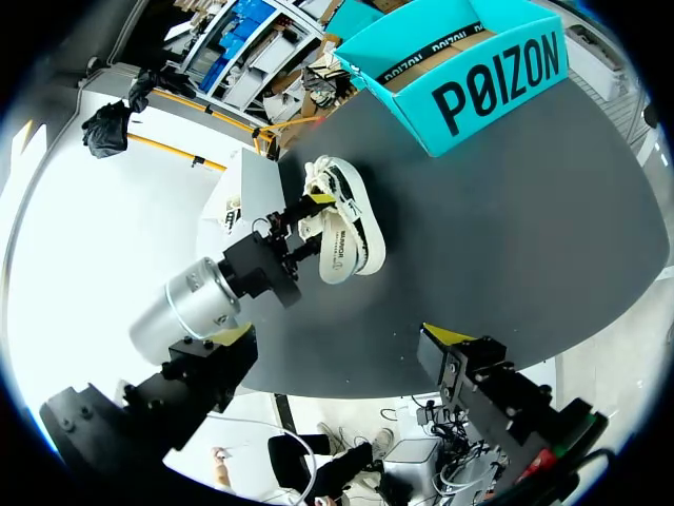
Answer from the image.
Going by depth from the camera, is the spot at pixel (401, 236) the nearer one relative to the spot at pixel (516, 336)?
no
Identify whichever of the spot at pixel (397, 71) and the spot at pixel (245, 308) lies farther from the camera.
The spot at pixel (245, 308) is further.
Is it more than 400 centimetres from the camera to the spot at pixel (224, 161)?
no
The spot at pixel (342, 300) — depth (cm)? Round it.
Roughly 41 centimetres from the viewpoint.
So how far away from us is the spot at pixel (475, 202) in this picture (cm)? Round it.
Approximately 28 centimetres.
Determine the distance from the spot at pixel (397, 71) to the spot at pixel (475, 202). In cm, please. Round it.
Around 38 centimetres.
